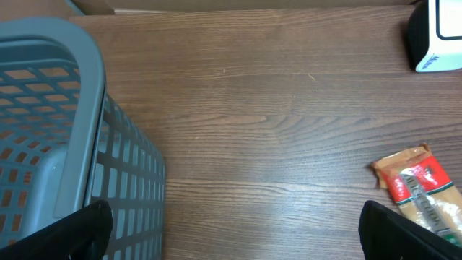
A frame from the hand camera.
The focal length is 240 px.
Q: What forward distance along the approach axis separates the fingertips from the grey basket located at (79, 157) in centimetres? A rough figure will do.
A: 6 cm.
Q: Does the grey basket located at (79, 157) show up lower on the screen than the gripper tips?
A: No.
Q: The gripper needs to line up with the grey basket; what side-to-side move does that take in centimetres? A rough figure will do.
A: Close to 10 cm left.
